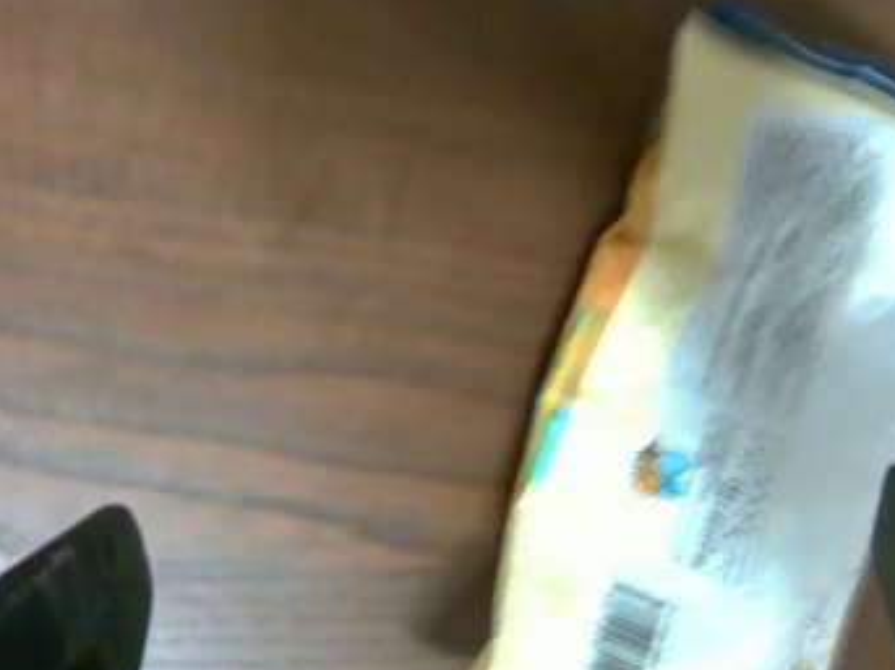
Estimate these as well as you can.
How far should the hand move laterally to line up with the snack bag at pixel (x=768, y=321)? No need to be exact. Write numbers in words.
Right: seven centimetres.

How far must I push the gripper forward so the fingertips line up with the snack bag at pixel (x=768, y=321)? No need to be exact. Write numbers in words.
Twelve centimetres.

